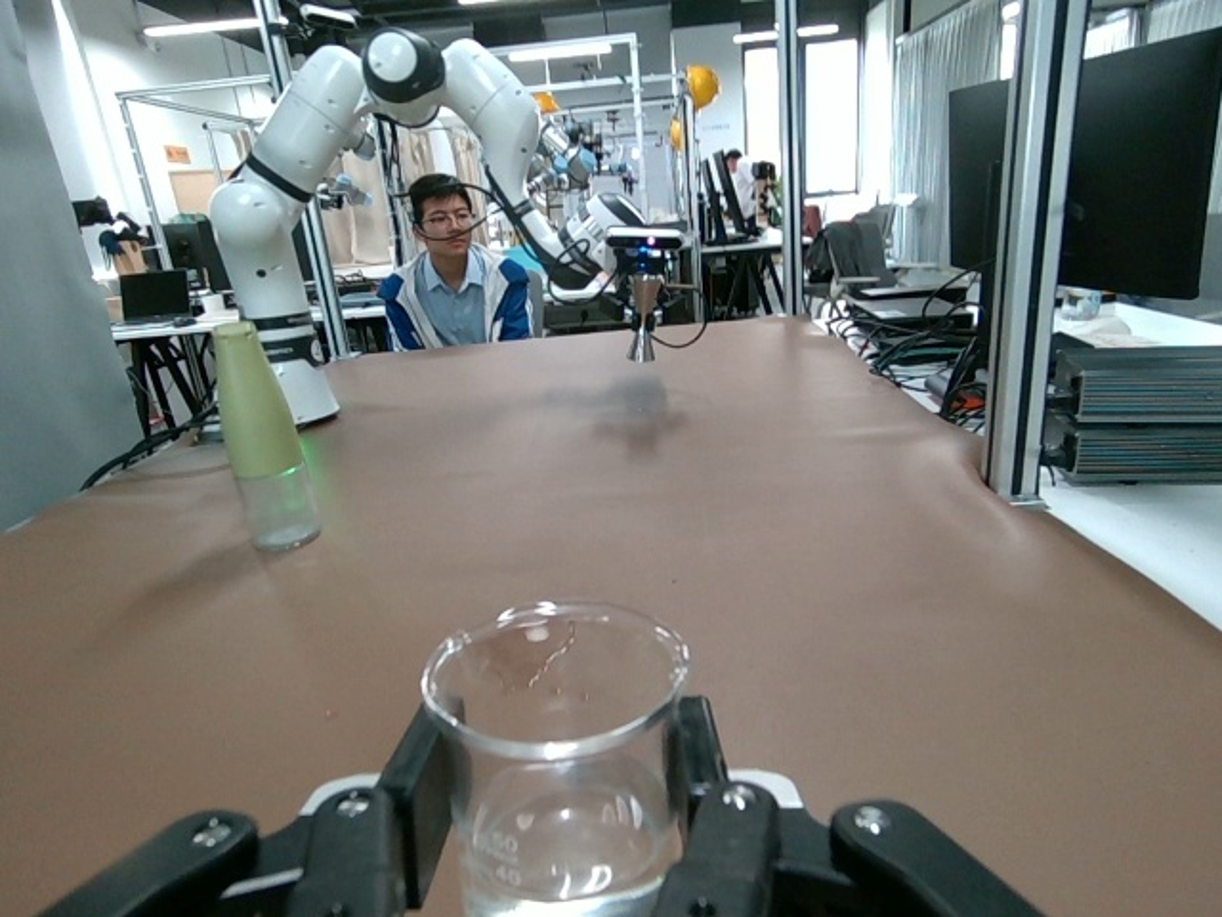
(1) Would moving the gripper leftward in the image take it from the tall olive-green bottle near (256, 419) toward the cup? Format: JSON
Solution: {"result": "no"}
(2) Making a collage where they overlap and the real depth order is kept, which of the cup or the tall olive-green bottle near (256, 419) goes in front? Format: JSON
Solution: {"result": "the cup"}
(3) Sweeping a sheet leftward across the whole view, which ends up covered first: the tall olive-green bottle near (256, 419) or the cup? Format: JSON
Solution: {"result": "the cup"}
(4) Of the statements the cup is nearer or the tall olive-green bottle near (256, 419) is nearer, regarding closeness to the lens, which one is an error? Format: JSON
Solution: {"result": "the tall olive-green bottle is nearer"}
